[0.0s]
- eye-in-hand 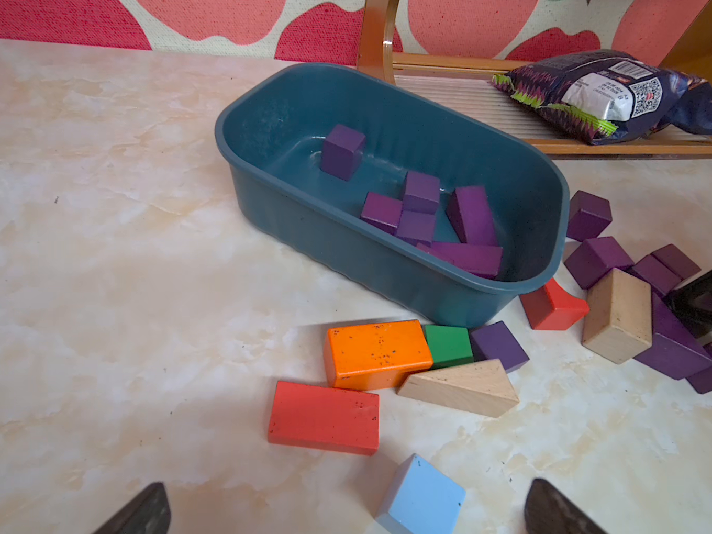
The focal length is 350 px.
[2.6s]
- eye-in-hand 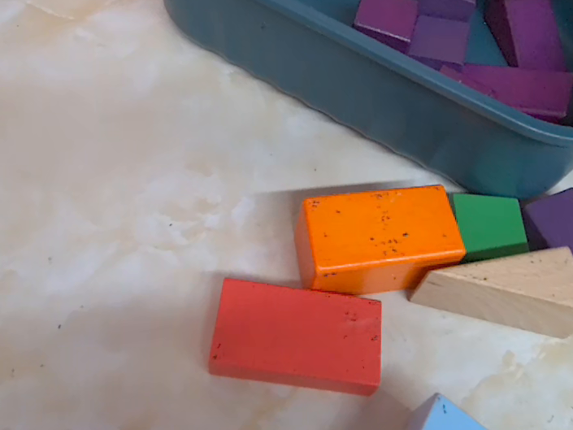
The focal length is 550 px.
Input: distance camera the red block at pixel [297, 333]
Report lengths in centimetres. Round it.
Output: 19
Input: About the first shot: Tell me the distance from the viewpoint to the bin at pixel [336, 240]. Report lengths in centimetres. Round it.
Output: 23
